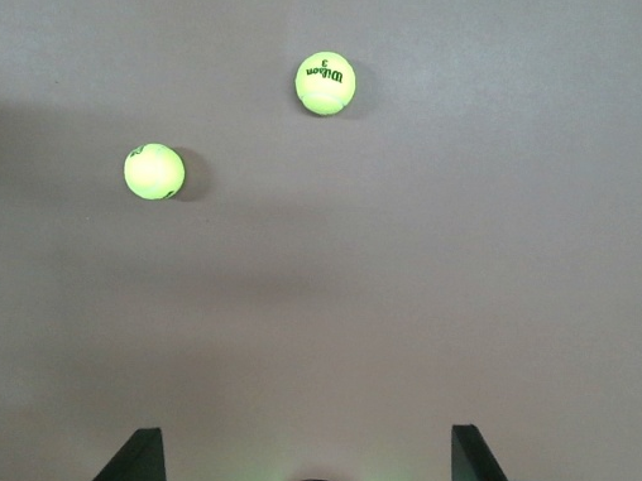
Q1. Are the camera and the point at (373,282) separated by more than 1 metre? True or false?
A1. false

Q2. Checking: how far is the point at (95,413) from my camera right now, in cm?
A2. It's about 72 centimetres away.

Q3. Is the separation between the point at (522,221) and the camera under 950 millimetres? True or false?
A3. true

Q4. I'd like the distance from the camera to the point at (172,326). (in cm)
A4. Depth: 68 centimetres.

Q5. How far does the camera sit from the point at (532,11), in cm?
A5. About 56 centimetres from the camera.

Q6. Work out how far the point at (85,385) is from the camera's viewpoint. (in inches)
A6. About 28 inches from the camera.

